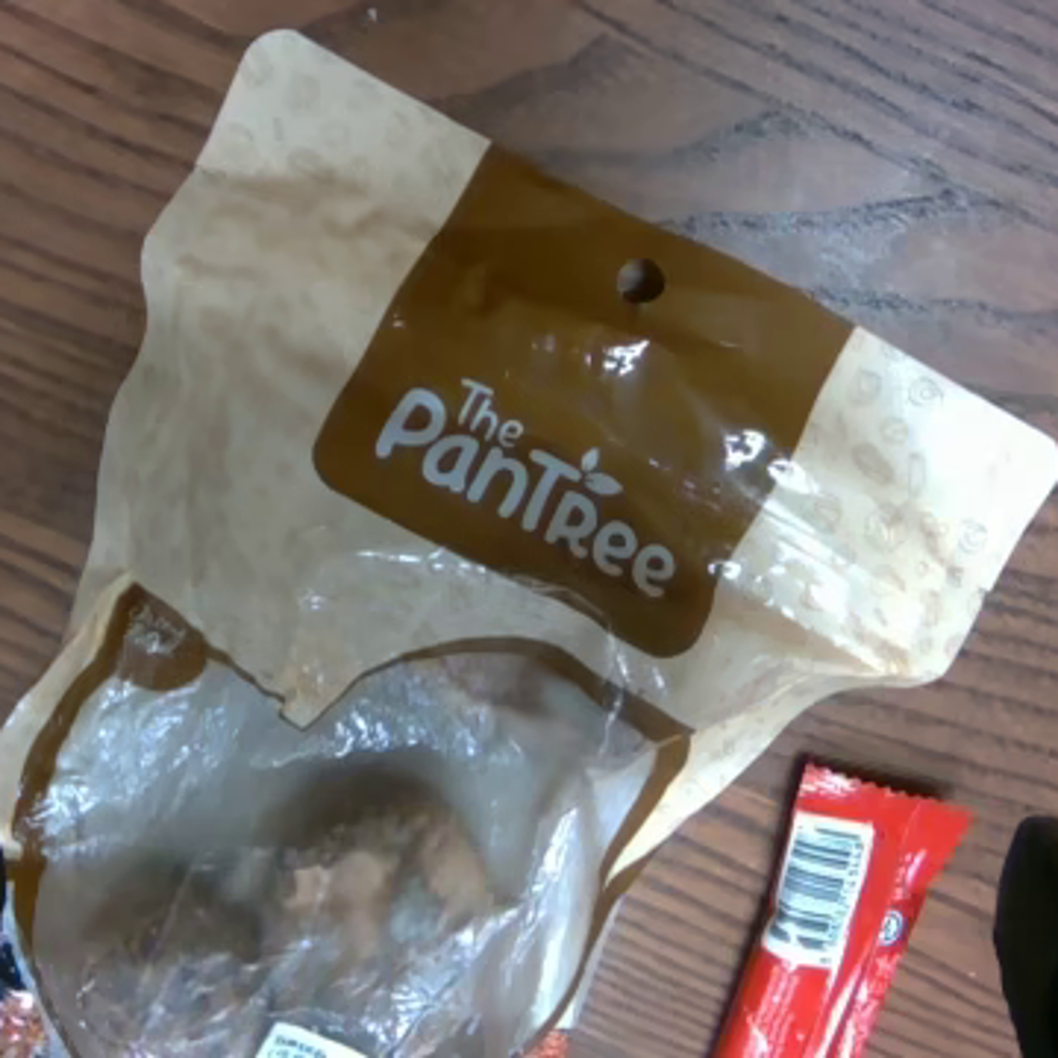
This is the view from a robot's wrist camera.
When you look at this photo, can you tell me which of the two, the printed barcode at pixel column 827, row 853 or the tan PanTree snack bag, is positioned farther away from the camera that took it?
The printed barcode
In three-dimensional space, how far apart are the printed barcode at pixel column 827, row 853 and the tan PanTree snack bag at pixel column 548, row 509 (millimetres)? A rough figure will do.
96 mm
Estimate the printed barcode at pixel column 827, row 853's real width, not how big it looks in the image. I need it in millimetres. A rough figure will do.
15 mm
